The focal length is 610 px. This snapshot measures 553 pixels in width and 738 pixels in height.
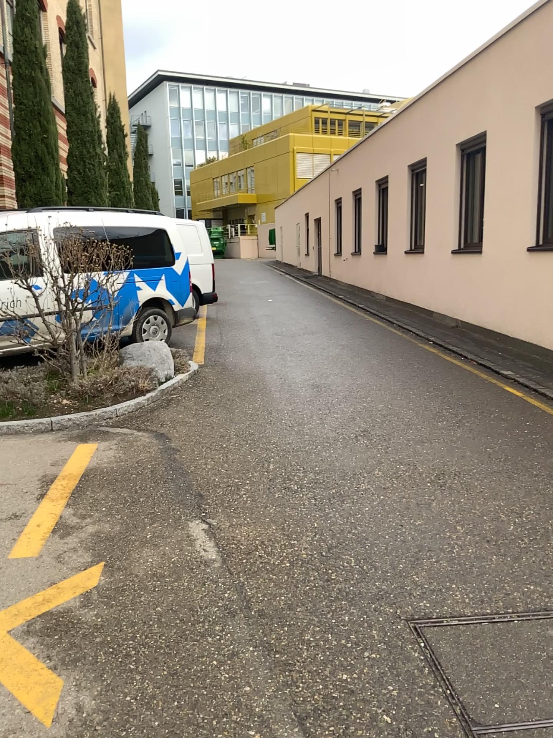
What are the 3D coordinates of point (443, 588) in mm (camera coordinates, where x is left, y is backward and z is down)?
(-759, -2762, 1024)

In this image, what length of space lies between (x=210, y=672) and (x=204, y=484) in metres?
1.68

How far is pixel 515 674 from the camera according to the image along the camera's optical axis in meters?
2.23

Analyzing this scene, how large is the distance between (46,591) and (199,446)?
236 centimetres

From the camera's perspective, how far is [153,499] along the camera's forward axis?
3641mm

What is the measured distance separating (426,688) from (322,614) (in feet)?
1.75

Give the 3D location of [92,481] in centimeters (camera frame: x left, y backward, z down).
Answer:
(116, -389, 76)

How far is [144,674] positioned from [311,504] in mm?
1569

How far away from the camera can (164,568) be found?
9.45 ft

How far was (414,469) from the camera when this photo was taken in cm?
412

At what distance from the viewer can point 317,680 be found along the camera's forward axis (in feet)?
7.17

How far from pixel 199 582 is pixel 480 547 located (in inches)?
56.3

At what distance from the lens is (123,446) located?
14.8 feet

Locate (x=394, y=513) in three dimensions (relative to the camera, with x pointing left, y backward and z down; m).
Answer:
(-0.68, -3.48, 0.86)

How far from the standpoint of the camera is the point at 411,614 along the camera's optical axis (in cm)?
257

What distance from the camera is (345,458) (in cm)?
430

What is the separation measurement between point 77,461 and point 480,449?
289cm

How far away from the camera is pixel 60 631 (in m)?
2.42
